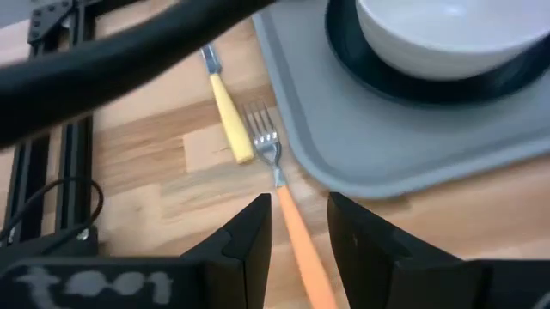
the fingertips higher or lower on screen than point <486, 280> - Higher
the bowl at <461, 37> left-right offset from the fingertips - 166 mm to the right
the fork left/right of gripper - Left
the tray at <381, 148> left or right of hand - Right
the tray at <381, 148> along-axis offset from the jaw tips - 141 mm
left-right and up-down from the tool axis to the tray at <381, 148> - 83 mm to the right, 23 mm down
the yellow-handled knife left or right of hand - Left
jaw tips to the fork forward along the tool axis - 175 mm
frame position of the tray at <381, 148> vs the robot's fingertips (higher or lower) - Higher
